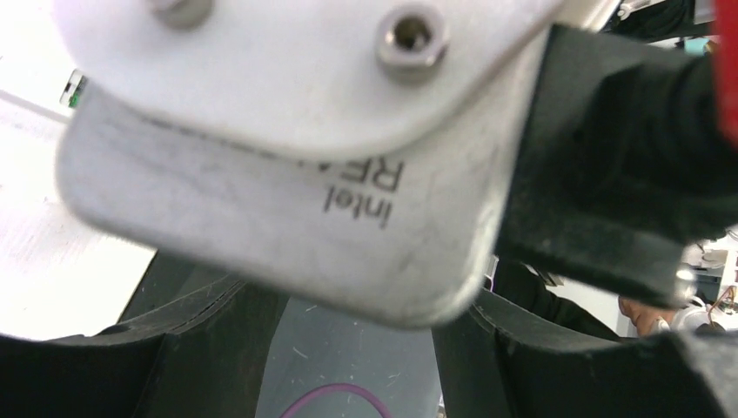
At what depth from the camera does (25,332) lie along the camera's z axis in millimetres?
227

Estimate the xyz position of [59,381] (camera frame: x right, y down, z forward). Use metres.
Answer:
(-0.038, 0.021, 0.046)

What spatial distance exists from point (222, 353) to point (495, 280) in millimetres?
945

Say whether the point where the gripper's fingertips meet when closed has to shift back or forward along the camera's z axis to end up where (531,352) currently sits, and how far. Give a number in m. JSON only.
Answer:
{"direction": "back", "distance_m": 0.096}

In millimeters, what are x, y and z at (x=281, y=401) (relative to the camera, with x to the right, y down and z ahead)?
(-85, 186, 372)

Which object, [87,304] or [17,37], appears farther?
[87,304]

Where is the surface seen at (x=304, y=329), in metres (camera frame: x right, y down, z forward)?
(-0.065, 0.120, 0.390)

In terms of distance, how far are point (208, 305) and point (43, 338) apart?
22.6 cm

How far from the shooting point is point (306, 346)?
0.39 m

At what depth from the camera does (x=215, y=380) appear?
8.5 centimetres

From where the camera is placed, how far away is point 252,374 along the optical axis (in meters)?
0.11

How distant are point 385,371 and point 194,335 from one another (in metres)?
0.47

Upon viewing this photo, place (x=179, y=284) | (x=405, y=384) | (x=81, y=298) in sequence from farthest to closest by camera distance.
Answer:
(x=405, y=384) > (x=179, y=284) > (x=81, y=298)

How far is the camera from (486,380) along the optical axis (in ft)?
0.24

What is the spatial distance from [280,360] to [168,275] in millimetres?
143

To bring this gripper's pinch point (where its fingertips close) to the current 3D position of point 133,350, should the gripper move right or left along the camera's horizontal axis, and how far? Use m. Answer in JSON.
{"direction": "left", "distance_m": 0.029}

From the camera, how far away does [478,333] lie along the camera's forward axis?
78mm

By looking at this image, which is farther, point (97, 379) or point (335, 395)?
point (335, 395)

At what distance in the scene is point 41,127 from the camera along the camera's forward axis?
0.23 metres

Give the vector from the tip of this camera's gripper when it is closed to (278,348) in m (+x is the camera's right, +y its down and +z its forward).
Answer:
(-0.081, 0.114, 0.216)

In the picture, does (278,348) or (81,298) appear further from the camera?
(278,348)

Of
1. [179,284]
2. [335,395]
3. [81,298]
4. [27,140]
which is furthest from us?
[335,395]

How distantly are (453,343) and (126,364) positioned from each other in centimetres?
7.6

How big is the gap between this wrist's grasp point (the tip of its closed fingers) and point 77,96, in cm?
20.5

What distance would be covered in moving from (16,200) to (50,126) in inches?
1.90

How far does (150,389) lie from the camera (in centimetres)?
6.0

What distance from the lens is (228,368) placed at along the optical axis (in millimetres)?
93
